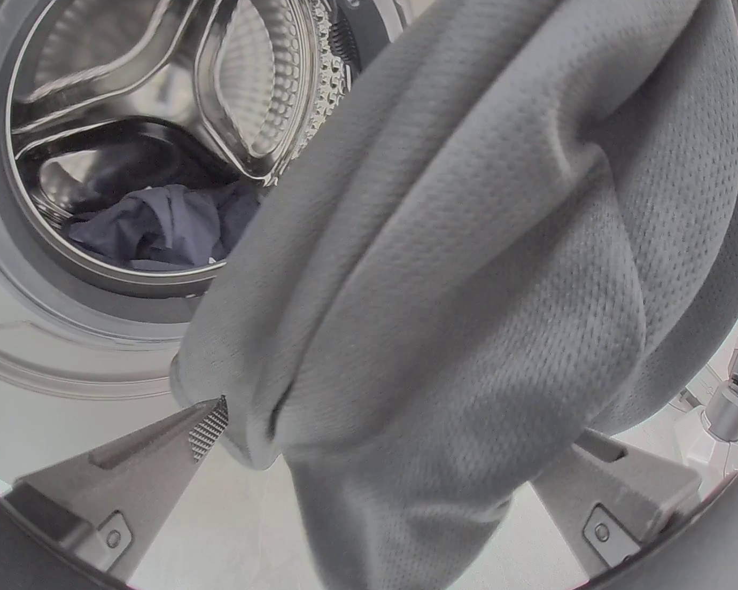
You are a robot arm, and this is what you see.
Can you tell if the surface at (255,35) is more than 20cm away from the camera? yes
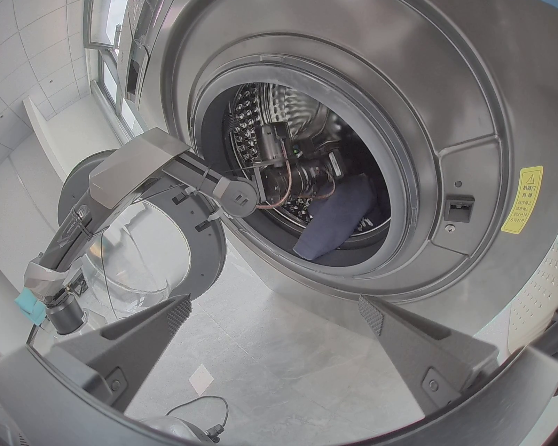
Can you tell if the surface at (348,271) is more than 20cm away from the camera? yes
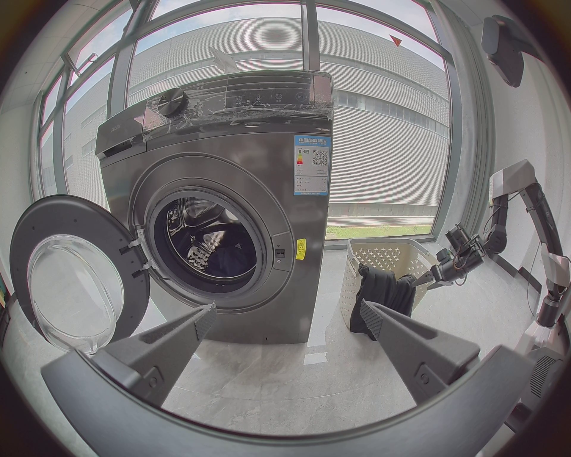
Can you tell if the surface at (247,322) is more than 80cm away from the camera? no
